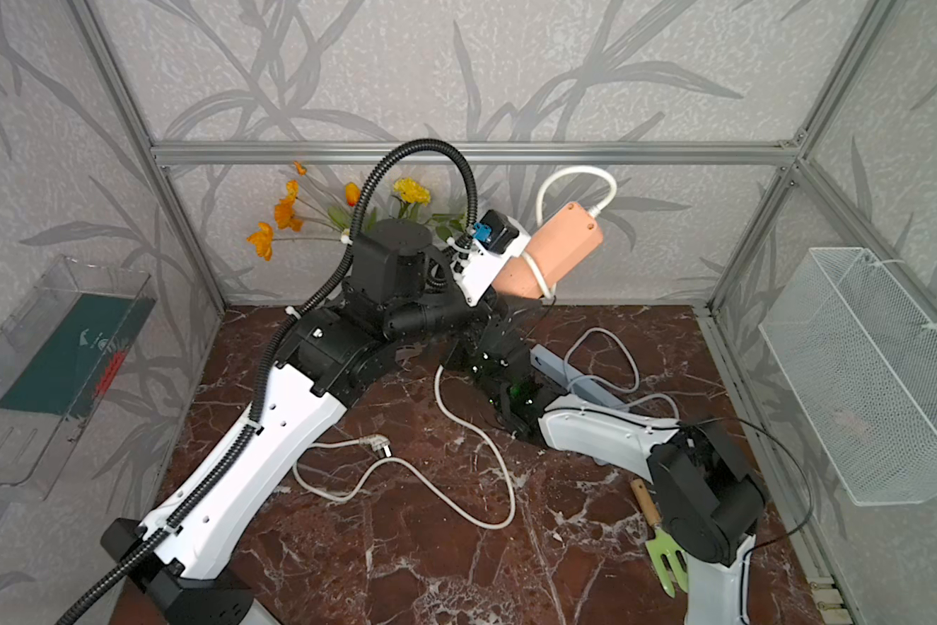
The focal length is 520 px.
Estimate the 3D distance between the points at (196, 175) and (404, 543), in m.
0.797
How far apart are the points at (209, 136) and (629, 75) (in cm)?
75.0
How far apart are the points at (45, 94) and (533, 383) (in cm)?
80.5
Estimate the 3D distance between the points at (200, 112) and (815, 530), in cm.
132.3
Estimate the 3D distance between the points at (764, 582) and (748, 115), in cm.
79.9
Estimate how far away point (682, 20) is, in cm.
82.0
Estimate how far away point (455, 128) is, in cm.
94.8
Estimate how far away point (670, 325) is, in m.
1.196
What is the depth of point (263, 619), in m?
0.576
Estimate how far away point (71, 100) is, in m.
0.792
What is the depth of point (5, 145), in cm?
67.2
